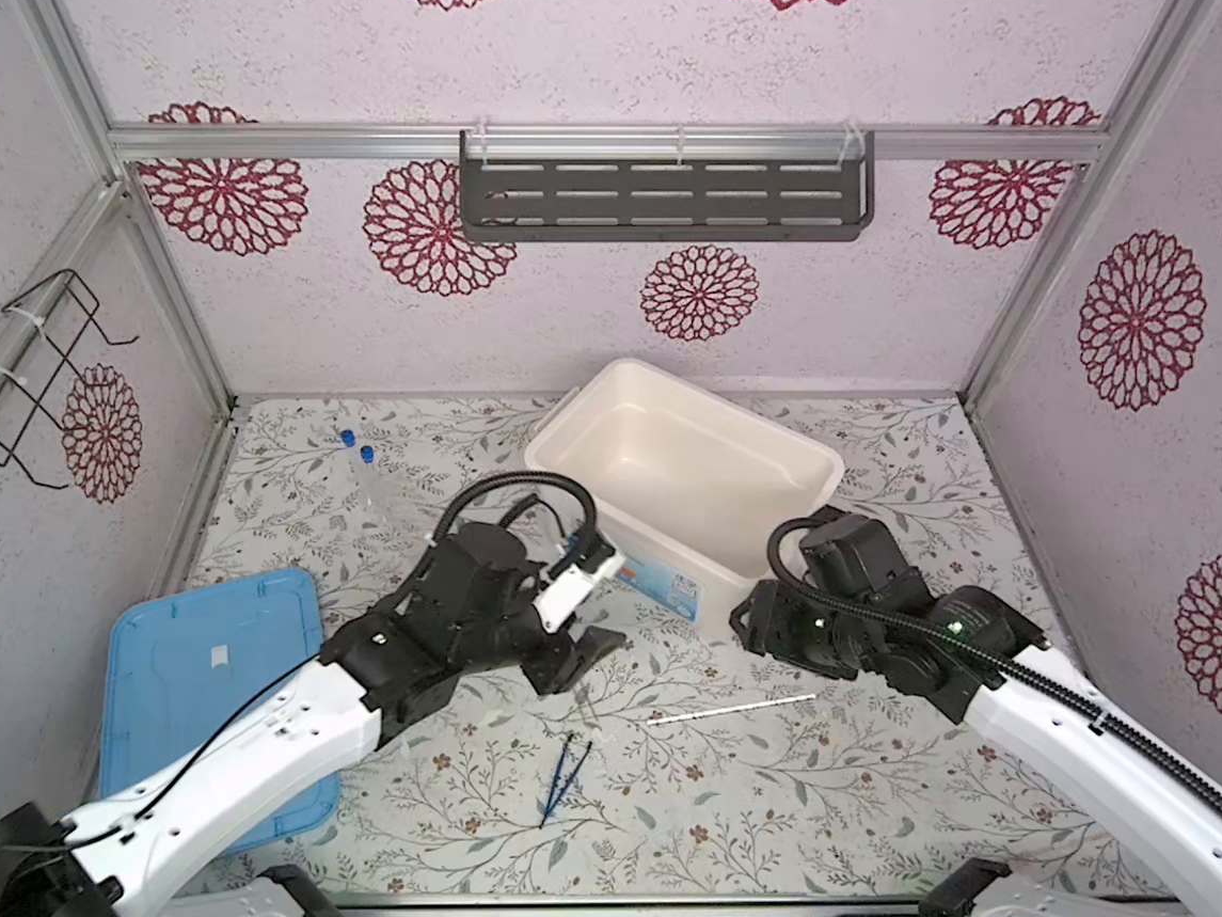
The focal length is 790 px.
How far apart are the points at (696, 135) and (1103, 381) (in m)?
0.600
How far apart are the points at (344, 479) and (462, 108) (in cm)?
52.0
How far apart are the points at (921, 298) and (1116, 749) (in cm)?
82.7
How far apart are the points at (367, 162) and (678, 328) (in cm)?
49.9
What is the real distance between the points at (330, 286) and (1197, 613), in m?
1.129
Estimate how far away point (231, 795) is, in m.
0.461
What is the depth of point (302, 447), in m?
1.182
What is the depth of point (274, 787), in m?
0.488
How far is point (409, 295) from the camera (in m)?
1.138
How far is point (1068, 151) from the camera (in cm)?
95.3
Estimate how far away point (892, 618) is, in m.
0.579
